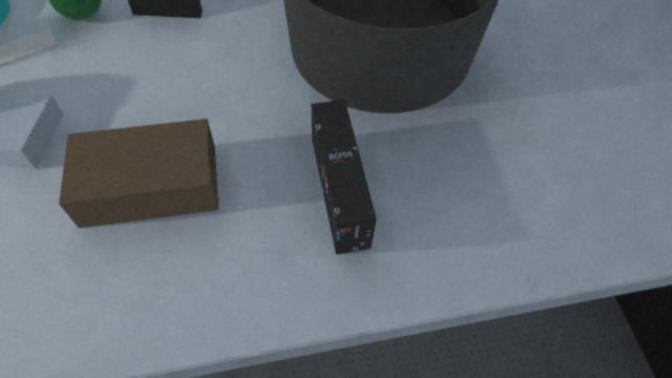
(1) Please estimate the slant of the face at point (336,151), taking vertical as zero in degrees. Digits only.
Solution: 90
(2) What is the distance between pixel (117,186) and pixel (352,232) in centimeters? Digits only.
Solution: 20.2
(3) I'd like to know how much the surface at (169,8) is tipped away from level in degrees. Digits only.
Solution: 90
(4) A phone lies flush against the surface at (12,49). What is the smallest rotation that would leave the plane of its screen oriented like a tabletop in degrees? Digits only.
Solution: 0
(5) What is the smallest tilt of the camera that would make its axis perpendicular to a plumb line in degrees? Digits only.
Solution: 58
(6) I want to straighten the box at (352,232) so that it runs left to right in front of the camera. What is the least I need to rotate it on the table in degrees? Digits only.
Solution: 79
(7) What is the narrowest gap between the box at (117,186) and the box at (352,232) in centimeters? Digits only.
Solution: 9.6
